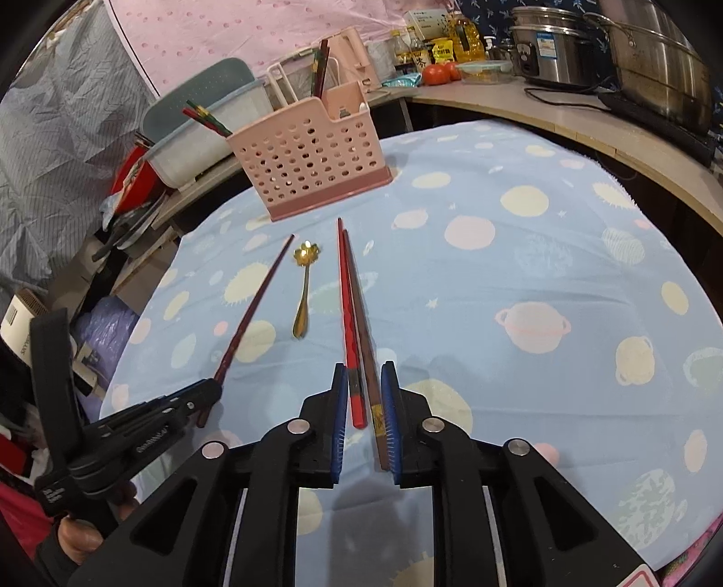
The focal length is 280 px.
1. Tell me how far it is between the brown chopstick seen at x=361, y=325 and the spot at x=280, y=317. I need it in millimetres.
About 81 mm, straight-line.
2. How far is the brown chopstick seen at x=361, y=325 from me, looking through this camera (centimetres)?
The camera is 20.6 cm from the brown chopstick seen at x=361, y=325.
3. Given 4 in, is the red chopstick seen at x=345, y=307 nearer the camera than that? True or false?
false
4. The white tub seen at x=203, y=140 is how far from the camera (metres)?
0.572 m.
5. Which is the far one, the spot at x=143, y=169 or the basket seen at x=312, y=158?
The spot at x=143, y=169 is further.
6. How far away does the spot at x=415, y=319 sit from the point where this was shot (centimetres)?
I'd say 19.5 cm.
